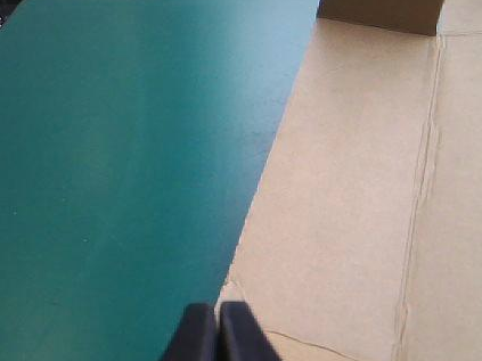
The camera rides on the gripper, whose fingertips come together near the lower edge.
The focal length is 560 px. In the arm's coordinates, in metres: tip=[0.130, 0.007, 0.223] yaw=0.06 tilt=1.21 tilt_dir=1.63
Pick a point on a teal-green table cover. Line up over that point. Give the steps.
Teal-green table cover: at (58, 179)
Going straight down, the gripper lands: below the image
Offset right in the image ≈ -0.118 m
Offset up in the image ≈ 0.270 m
Image right, in the arm's axes = (cos(yaw), sin(yaw)) = (cos(0.06), sin(0.06)) = (0.998, 0.060)
Image up, in the arm's axes = (-sin(yaw), cos(yaw)) = (-0.060, 0.998)
Move = offset right * image right + offset up * image up = -0.118 * (0.998, 0.060) + 0.270 * (-0.060, 0.998) = (-0.134, 0.262) m
New position = tip + move = (0.130, 0.007) + (-0.134, 0.262) = (-0.004, 0.269) m
Distance to move = sqrt((-0.134)^2 + 0.262^2) = 0.294 m
Already lined up (within 0.02 m)? 0.294 >= 0.02, so no
